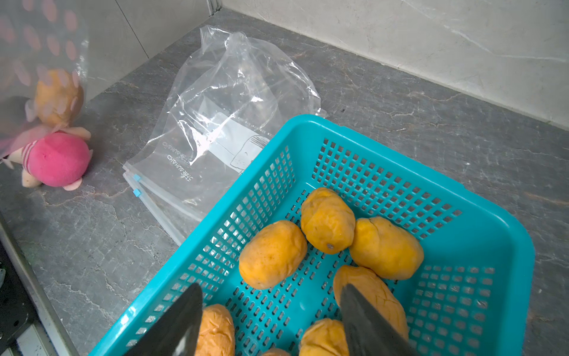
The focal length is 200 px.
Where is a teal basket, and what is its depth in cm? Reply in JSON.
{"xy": [465, 295], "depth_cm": 19.0}
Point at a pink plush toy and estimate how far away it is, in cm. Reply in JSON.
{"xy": [54, 158], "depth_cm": 33.2}
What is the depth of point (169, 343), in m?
0.066
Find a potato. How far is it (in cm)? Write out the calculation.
Location: (273, 254)
Endpoints: (246, 282), (299, 228)
Apparent size = √((299 - 246)² + (282 - 228)²) = 76 px
Actual size ≈ 8.6 cm
Distance from the camera = focal length × actual size / apparent size = 200 × 8.6 / 76 = 22.6 cm
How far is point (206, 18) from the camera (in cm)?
67.5
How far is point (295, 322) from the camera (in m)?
0.246
